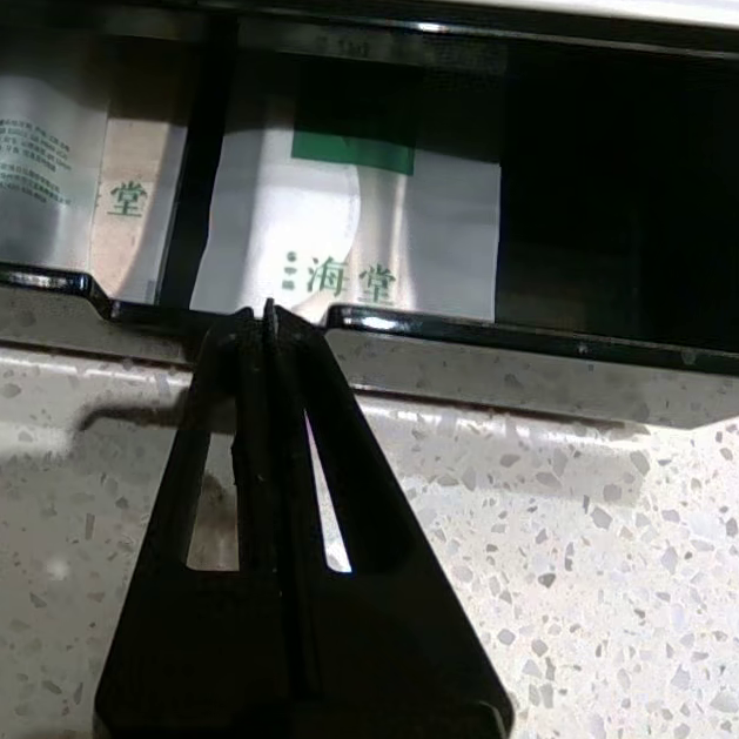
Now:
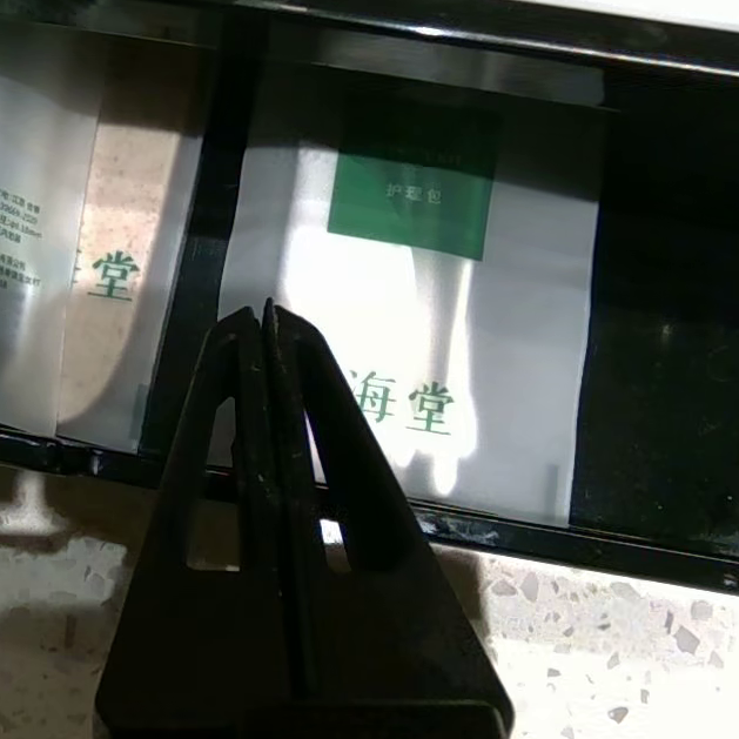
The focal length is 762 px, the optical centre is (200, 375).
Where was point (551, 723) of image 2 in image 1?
[491, 587]
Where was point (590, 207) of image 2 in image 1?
[494, 167]
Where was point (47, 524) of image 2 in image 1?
[69, 441]
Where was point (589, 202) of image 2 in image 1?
[493, 164]
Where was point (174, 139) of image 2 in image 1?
[167, 128]
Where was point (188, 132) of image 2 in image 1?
[178, 122]
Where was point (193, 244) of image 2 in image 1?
[184, 209]
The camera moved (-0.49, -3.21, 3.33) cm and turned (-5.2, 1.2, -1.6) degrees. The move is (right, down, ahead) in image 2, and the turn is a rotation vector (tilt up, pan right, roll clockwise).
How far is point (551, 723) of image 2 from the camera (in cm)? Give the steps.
In image 1: (491, 587)
Lens distortion: small
Corrected for the turn = (491, 587) rotated by (5.2, -1.2, 1.6) degrees = (462, 520)
Shift in y = 520 - 723 = -203 px
Pixels from centre = 520 - 375 = 145 px
Depth = (focal length × move down - pixels from centre × move ahead) / shift = (762 × (-3.21) - 145 × 3.33) / (-203) = (-2446.02 - 482.85) / (-203) = -2928.87 / (-203) = 14.4 cm
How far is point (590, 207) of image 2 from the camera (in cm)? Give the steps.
In image 1: (494, 167)
Lens distortion: small
Corrected for the turn = (494, 167) rotated by (5.2, -1.2, 1.6) degrees = (491, 101)
Shift in y = 101 - 207 = -106 px
Pixels from centre = 101 - 375 = -274 px
Depth = (focal length × move down - pixels from centre × move ahead) / shift = (762 × (-3.21) - (-274) × 3.33) / (-106) = (-2446.02 - (-912.42)) / (-106) = -1533.6 / (-106) = 14.5 cm
